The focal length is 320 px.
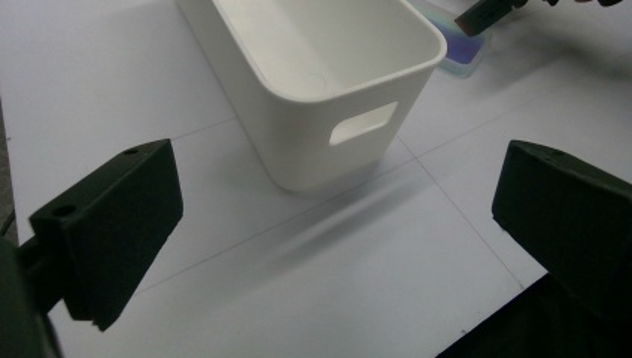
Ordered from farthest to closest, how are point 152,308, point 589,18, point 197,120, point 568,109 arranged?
point 589,18, point 568,109, point 197,120, point 152,308

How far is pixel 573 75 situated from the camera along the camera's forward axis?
12.04 inches

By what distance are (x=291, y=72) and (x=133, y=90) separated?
12.5cm

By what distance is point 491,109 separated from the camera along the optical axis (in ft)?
0.894

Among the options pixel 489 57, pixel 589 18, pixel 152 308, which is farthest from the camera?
pixel 589 18

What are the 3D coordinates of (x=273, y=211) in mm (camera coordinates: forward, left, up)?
(209, 28, -20)

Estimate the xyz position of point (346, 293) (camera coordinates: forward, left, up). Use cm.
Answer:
(18.6, -1.7, -6.6)

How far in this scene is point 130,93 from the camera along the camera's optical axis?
0.816 feet

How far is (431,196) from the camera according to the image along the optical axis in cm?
22.5

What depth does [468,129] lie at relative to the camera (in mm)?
260

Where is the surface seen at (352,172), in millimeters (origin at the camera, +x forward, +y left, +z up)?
(229, -26, 5)

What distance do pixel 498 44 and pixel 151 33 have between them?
0.331m

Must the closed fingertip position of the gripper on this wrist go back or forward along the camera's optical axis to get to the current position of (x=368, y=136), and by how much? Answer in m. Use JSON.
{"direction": "forward", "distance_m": 0.080}

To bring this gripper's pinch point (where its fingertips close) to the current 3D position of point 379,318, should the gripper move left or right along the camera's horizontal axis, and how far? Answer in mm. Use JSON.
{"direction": "right", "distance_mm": 31}

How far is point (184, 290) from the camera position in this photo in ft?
0.588

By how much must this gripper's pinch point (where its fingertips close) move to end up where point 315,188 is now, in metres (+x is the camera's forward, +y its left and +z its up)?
(0.112, 0.005, -0.011)

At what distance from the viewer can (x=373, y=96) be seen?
148mm

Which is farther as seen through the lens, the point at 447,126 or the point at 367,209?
the point at 447,126

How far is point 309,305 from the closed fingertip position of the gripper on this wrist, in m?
0.106

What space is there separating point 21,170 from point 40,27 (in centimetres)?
15.2

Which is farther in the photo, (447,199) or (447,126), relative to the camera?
(447,126)

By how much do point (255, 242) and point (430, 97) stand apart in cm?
18.8

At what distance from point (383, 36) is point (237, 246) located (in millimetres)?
156

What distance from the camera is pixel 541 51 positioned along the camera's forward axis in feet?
1.052

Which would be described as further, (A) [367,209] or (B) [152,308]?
(A) [367,209]

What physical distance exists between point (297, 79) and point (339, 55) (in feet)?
0.130

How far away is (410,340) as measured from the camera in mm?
176
